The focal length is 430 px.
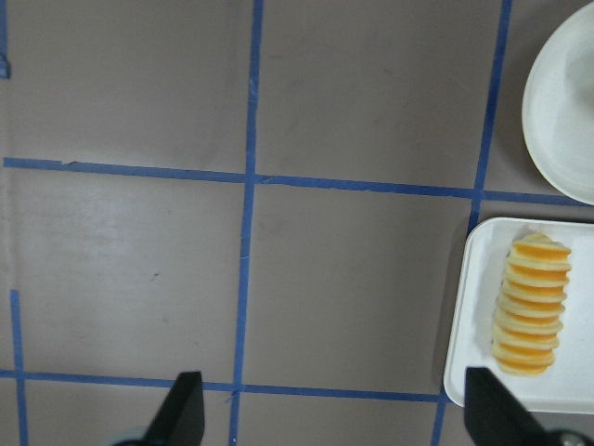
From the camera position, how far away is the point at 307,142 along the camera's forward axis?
1.418 feet

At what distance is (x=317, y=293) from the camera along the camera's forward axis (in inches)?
18.39

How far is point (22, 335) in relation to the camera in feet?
1.54

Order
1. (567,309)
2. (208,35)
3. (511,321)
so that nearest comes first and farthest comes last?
(208,35) < (511,321) < (567,309)

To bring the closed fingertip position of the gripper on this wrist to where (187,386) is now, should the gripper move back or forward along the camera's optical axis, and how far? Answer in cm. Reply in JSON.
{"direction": "back", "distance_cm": 2.8}

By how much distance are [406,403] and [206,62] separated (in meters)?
0.43

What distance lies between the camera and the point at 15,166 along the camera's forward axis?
17.01 inches

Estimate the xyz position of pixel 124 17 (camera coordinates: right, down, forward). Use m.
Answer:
(-0.163, -0.195, 0.404)

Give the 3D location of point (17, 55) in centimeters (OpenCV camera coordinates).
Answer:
(-26.9, -16.2, 41.0)

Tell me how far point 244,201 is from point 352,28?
19.7 cm

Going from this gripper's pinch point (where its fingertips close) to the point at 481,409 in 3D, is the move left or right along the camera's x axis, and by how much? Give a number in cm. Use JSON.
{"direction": "right", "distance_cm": 4.4}

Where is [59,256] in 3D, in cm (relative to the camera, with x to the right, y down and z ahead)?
(-25.1, 3.4, 45.3)

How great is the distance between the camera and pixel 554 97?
42.3cm

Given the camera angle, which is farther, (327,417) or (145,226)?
(327,417)

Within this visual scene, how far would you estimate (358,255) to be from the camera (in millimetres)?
459

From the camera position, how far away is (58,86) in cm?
41.7

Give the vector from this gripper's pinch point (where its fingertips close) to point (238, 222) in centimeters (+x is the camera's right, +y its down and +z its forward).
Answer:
(-7.4, -6.0, 28.8)

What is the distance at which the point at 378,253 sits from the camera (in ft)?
1.50

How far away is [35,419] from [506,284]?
1.787ft

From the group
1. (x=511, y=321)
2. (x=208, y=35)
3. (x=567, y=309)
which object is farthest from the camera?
(x=567, y=309)

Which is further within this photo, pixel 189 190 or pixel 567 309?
pixel 567 309

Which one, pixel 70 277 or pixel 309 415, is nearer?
pixel 70 277

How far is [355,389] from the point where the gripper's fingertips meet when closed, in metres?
0.36

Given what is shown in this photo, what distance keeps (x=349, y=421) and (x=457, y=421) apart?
0.13m

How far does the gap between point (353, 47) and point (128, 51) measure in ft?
0.70

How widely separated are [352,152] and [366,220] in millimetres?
72

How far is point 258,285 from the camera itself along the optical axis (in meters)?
0.46
